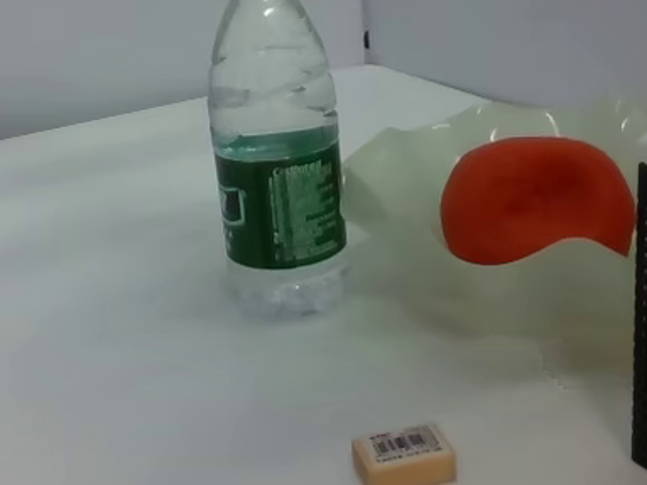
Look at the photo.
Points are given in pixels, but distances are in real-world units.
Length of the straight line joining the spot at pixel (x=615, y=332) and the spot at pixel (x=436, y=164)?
In the real scene, the spot at pixel (x=615, y=332) and the spot at pixel (x=436, y=164) are separated by 6.5 inches, point to point.
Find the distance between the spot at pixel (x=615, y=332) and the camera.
From the viewpoint of this photo, the spot at pixel (x=615, y=332) is 17.4 inches away.
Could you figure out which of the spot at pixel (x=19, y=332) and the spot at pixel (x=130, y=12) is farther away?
Ranking the spot at pixel (x=19, y=332) and the spot at pixel (x=130, y=12) by depth, the farther comes out as the spot at pixel (x=130, y=12).
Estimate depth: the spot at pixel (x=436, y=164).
The spot at pixel (x=436, y=164) is at a depth of 22.6 inches.
